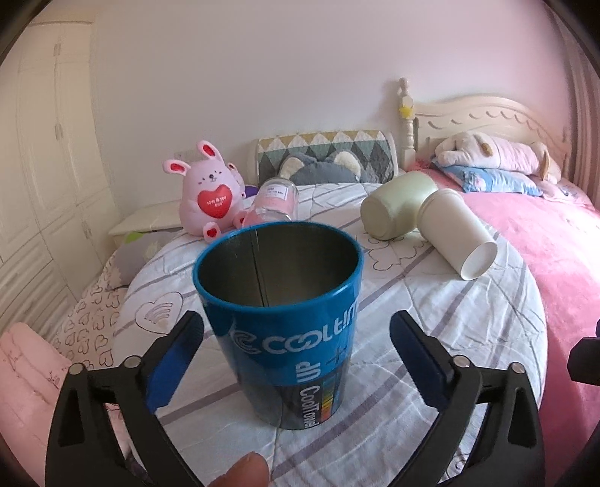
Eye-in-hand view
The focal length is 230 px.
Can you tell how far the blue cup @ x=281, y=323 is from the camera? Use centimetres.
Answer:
6.3
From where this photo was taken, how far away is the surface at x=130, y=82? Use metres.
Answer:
1.009
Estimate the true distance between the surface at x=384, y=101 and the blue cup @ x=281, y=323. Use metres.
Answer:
1.334
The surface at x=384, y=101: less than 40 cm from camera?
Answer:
No.
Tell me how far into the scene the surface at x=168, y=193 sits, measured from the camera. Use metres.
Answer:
1.447
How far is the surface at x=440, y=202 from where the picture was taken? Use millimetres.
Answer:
226
